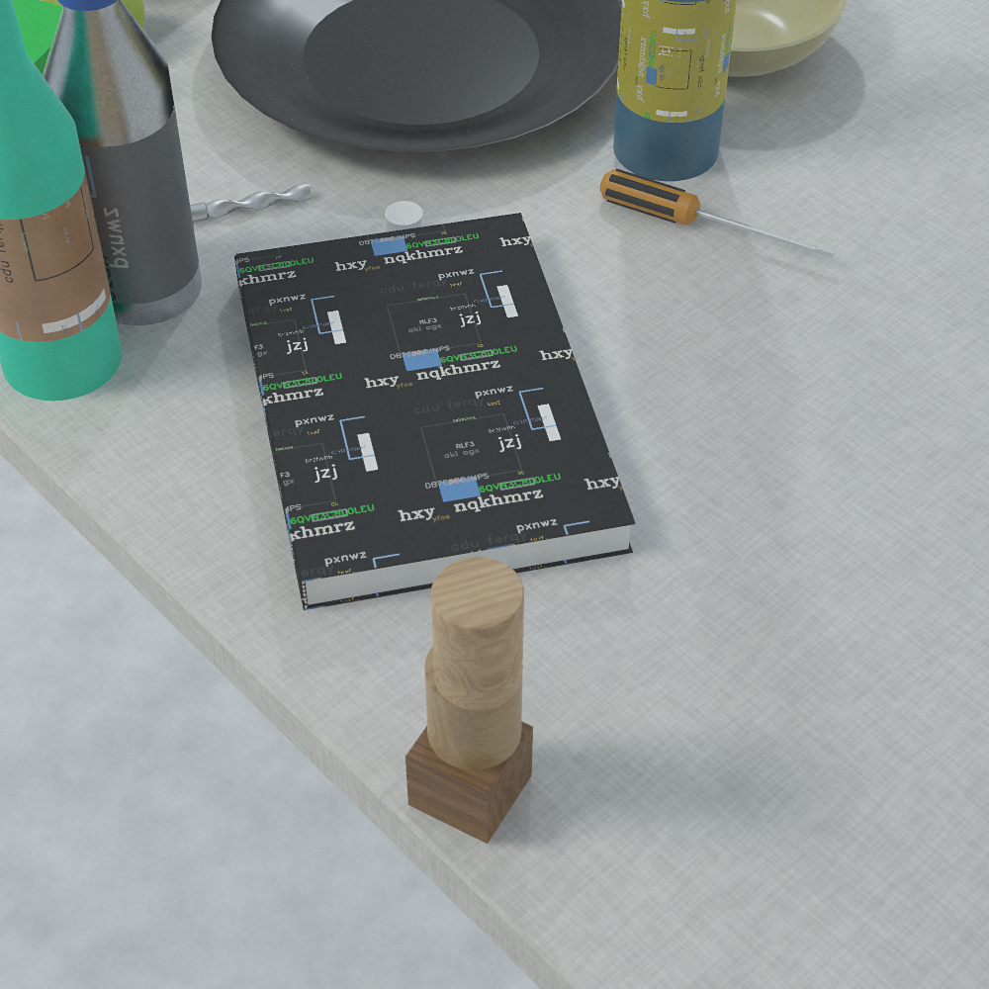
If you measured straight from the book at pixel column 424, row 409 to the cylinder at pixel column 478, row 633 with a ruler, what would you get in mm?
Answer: In the real scene, the book at pixel column 424, row 409 and the cylinder at pixel column 478, row 633 are separated by 241 mm, point to point.
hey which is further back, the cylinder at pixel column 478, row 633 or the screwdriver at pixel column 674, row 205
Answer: Comparing the cylinder at pixel column 478, row 633 with the screwdriver at pixel column 674, row 205, the object at greater depth is the screwdriver.
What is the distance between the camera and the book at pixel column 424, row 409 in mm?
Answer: The book at pixel column 424, row 409 sits 869 mm from the camera.
